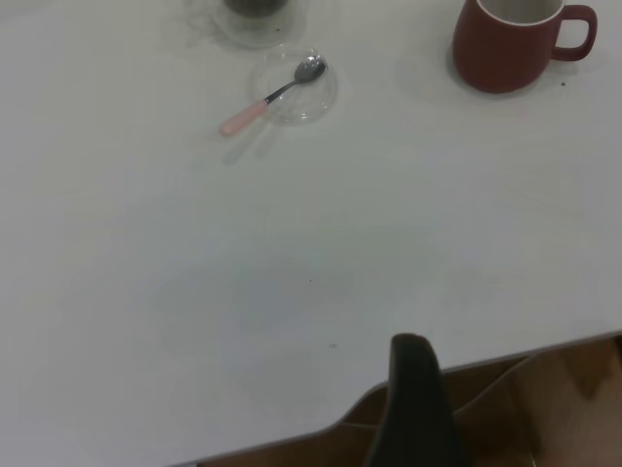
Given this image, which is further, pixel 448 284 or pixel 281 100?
pixel 281 100

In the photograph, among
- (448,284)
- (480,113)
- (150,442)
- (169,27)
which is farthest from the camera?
(169,27)

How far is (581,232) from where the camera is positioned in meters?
0.52

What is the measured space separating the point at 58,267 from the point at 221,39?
281mm

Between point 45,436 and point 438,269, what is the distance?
33.7 centimetres

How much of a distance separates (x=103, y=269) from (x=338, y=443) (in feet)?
3.05

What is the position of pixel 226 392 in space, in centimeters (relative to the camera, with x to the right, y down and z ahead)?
(-7.1, 11.9, 46.7)

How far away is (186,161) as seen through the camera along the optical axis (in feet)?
1.83

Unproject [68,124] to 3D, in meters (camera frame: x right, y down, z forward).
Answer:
(-0.239, -0.112, 0.577)

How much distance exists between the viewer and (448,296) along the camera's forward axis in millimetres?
496

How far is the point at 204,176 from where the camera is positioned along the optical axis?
0.55 m

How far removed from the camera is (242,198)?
539 millimetres

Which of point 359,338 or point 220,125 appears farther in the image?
point 220,125

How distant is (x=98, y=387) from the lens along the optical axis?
0.47m

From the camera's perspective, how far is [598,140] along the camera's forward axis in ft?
1.82

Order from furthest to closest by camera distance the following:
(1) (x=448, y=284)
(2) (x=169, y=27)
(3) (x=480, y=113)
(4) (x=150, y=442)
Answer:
(2) (x=169, y=27)
(3) (x=480, y=113)
(1) (x=448, y=284)
(4) (x=150, y=442)

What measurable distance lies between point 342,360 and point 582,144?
0.30m

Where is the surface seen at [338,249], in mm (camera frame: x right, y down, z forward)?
(18, 8, 516)

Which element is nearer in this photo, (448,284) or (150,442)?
(150,442)

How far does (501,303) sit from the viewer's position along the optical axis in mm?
493

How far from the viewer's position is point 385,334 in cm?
48.4

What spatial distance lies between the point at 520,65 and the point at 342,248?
232 mm

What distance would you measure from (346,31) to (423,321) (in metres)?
0.32
